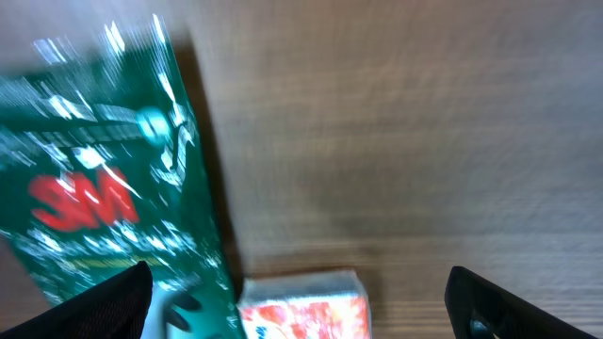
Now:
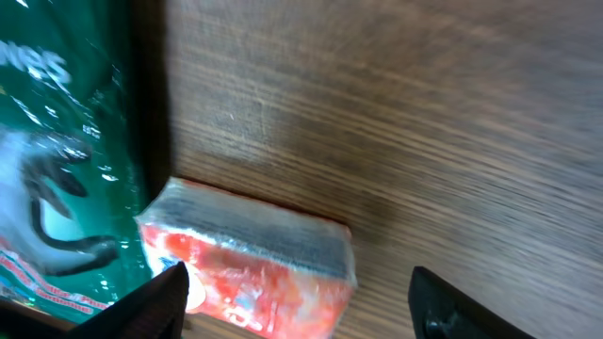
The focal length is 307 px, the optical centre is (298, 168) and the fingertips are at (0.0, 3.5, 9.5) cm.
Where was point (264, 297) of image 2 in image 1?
[322, 326]
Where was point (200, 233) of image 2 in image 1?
[275, 301]
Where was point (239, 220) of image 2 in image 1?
[293, 287]
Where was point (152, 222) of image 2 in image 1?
[247, 304]
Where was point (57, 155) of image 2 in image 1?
[182, 290]
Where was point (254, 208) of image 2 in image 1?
[298, 278]
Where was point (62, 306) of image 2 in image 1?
out of view
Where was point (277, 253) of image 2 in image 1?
[319, 293]
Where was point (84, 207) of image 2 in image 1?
[200, 318]
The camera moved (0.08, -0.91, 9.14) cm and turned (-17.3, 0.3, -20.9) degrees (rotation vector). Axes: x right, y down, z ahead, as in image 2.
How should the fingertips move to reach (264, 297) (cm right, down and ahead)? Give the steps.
Same point in image 1: (322, 326)
Lens distortion: small
With the camera's turn undone = (322, 326) rotated by (17.3, -0.3, 20.9) degrees = (282, 222)
Parallax in y = 222 - 297 = -75 px
Pixels from centre = 222 - 168 = 54 px
Depth = (focal length · move down - pixels from centre · move ahead) / parallax = (307 · (-0.91) - 54 · 9.14) / (-75) = (-279.37 - 493.56) / (-75) = -772.93 / (-75) = 10.3 cm
Right of the camera = (x - centre x) · depth / focal length = (264 - 298) · 10.3 / 307 = -1.1 cm
Down from the camera = (y - centre y) · depth / focal length = (297 - 168) · 10.3 / 307 = 4.3 cm
From the fingertips = (right, down, depth) - fingertips = (-1.1, 4.3, 10.3) - (0.0, 3.5, 9.5) = (-1.1, 0.8, 0.8) cm
If I closed now, would that point be between the fingertips? maybe
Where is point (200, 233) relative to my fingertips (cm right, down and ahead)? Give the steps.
Same point in image 1: (275, 301)
Lens distortion: small
With the camera's turn undone = (275, 301) rotated by (17.3, -0.3, 20.9) degrees = (249, 187)
Parallax in x = 249 - 200 = 49 px
Pixels from centre = 249 - 298 = -49 px
Depth = (focal length · move right - pixels from centre · move ahead) / parallax = (307 · 0.08 - (-49) · 9.14) / 49 = (24.56 - (-447.86)) / 49 = 472.42 / 49 = 9.6 cm
Right of the camera = (x - centre x) · depth / focal length = (200 - 298) · 9.6 / 307 = -3.1 cm
Down from the camera = (y - centre y) · depth / focal length = (233 - 168) · 9.6 / 307 = 2.0 cm
From the fingertips = (right, down, depth) - fingertips = (-3.1, 2.0, 9.6) - (0.0, 3.5, 9.5) = (-3.1, -1.5, 0.1) cm
If I closed now, would that point be between the fingertips? maybe
